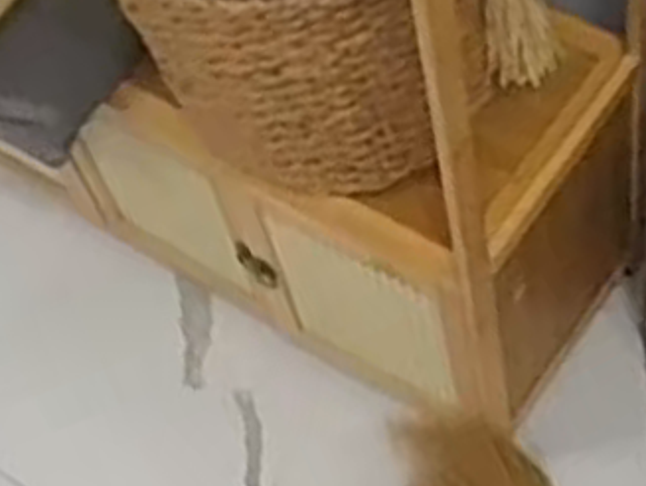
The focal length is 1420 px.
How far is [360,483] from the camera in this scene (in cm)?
135.5

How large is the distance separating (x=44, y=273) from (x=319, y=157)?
0.55 m

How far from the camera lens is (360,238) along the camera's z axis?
1.12 meters

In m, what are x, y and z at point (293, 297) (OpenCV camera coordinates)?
(-0.027, 0.051, 1.330)

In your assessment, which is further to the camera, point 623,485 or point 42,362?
point 42,362

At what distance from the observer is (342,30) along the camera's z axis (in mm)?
977

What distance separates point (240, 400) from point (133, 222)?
213mm

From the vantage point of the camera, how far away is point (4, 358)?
1507mm

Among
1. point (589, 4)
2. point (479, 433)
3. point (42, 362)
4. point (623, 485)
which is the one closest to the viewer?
point (479, 433)

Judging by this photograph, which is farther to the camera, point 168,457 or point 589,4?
point 168,457

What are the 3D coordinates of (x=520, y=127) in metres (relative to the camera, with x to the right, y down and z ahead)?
(0.162, -0.095, 1.159)

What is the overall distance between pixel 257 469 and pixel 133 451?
0.13 metres

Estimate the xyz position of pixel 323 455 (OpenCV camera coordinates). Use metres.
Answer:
(0.000, 0.206, 1.383)

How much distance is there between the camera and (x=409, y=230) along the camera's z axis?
1107mm

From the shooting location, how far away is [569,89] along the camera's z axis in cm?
116.8

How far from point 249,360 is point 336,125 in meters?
0.46

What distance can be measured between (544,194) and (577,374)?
41.5cm

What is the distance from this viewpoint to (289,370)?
1439mm

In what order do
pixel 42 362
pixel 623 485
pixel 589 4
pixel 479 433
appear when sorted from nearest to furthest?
1. pixel 479 433
2. pixel 589 4
3. pixel 623 485
4. pixel 42 362

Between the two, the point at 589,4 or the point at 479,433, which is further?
the point at 589,4

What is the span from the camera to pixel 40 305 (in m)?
1.53

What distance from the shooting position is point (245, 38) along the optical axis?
3.244 feet

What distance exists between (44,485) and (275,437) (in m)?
0.23
